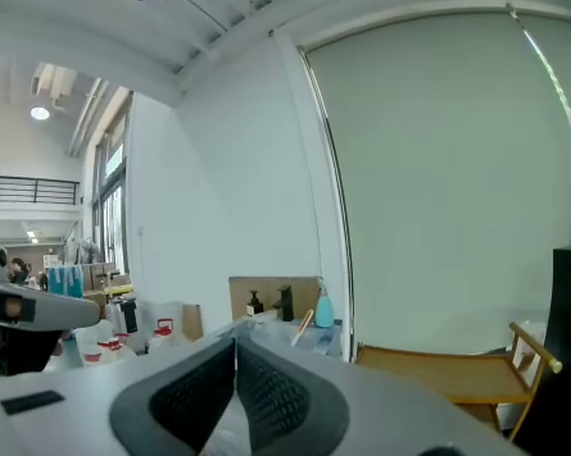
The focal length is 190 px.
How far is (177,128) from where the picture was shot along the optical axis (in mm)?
1527

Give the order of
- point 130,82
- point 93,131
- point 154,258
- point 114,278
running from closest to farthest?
point 130,82 → point 154,258 → point 114,278 → point 93,131

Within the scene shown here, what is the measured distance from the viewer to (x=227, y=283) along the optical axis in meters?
1.194

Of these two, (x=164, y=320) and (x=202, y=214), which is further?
(x=202, y=214)

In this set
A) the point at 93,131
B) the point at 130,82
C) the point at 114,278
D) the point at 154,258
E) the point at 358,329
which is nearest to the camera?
the point at 358,329

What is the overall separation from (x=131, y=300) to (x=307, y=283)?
4.397ft

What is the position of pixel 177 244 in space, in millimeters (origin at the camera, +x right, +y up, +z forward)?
(-891, -124, 1445)

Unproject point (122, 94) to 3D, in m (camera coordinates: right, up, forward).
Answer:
(-3.232, 3.006, 2.796)

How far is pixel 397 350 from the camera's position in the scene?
28.34 inches

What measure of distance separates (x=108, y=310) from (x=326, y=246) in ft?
5.332

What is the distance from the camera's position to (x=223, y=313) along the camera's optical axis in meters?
1.196

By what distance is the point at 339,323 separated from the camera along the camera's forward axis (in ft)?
2.641

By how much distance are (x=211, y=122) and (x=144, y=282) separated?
1775 mm

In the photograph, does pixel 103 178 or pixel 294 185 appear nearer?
pixel 294 185

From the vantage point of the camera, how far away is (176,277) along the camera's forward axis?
1441 millimetres

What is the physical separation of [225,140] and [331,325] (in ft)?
4.240

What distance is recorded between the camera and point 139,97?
6.834 feet

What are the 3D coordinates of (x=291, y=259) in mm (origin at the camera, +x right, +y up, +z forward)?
(36, -164, 1020)

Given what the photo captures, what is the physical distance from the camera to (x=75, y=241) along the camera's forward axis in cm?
321.1

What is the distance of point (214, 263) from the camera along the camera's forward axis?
1.249 m

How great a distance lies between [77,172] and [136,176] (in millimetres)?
5054

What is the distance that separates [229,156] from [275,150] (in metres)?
0.350
